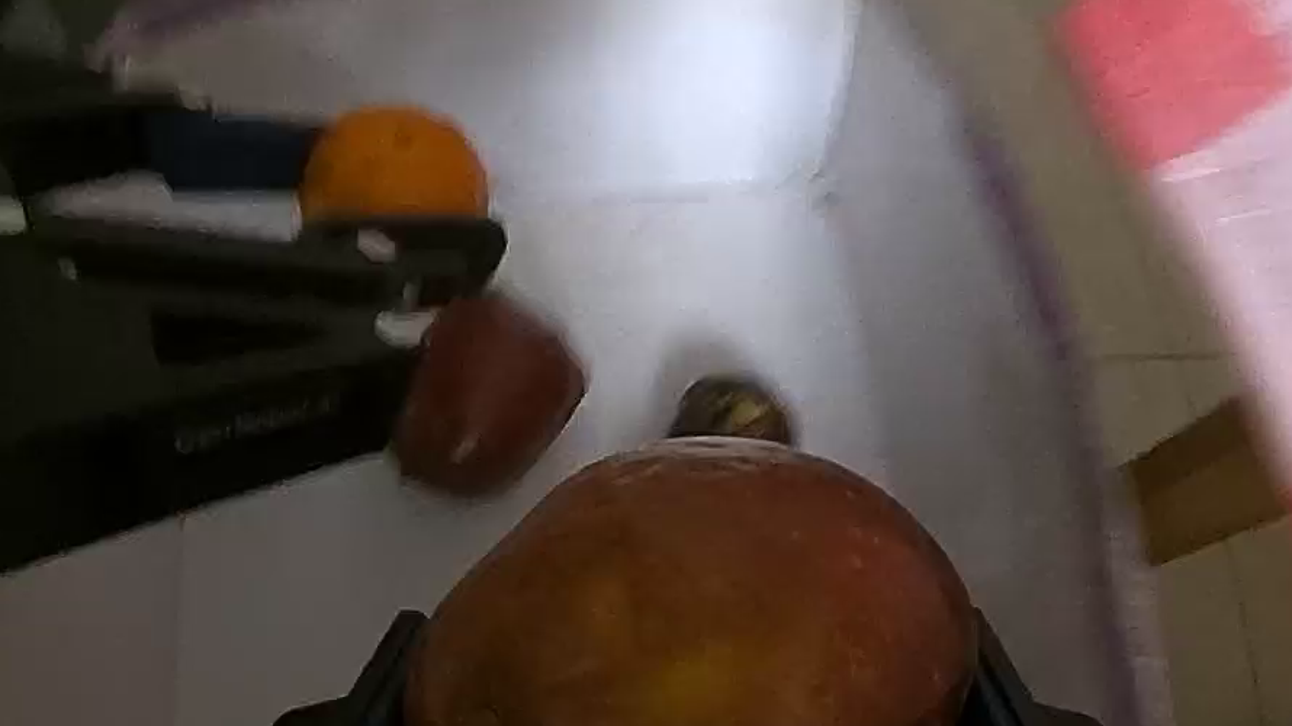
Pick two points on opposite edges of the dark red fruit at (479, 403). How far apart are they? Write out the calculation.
Physical span ≈ 6.3 cm
Edges: (423, 488), (538, 315)
Apparent span = √((538 − 423)² + (488 − 315)²) = 208 px
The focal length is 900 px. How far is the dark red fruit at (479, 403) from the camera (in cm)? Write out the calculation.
Distance = focal length × physical span ÷ apparent span = 900 × 6.3 ÷ 208 = 27.3 cm
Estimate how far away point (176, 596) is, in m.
0.259
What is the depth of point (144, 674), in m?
0.233
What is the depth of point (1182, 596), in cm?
76.4
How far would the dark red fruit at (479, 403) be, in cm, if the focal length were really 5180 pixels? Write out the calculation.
Distance = focal length × physical span ÷ apparent span = 5180 × 6.3 ÷ 208 = 156.9 cm
